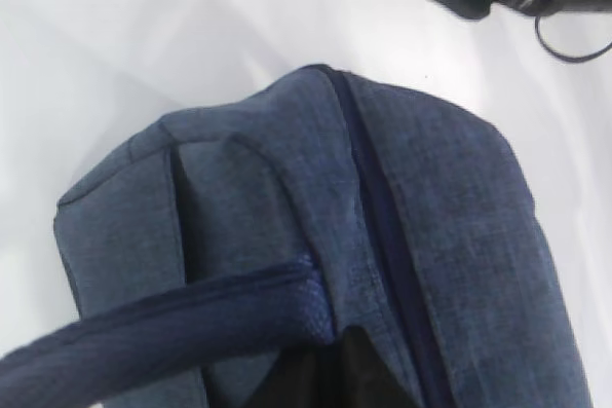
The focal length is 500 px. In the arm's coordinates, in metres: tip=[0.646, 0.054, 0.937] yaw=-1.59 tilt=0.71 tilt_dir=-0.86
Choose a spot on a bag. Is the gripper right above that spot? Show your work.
Bag: at (209, 236)
Where the gripper would land: (136, 310)
Error right in the picture ≈ -0.016 m, after correcting for the viewing angle (in raw pixels, the point is right of the landing spot)
Error up in the picture ≈ 0.032 m
Picture right, in the arm's axes = (cos(yaw), sin(yaw)) = (cos(-1.59), sin(-1.59)) = (-0.019, -1.000)
Picture up, in the arm's axes = (-sin(yaw), cos(yaw)) = (1.000, -0.019)
Move = error right × picture right + error up × picture up = -0.016 × (-0.019, -1.000) + 0.032 × (1.000, -0.019) = (0.032, 0.015) m
Goal = tip + move = (0.646, 0.054) + (0.032, 0.015) = (0.678, 0.069) m
Length of the move = √(0.032² + 0.015²) = 0.035 m
Lined up (within 0.02 m)? 0.035 ≥ 0.02, so no
